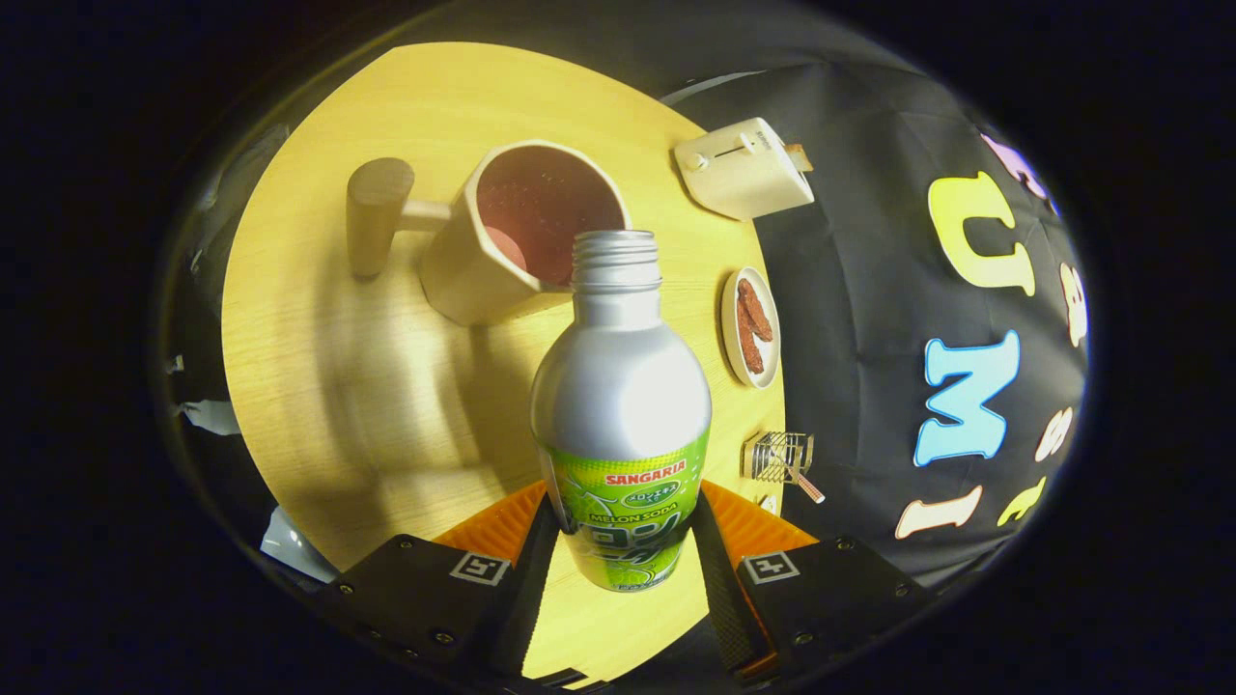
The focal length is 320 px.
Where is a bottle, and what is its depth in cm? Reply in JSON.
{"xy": [620, 384], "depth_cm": 8.4}
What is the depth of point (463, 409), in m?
0.187
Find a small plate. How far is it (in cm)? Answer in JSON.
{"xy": [770, 348], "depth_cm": 51.9}
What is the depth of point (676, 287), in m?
0.361
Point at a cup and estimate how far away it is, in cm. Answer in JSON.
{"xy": [538, 196], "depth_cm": 15.0}
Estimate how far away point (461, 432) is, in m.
0.184
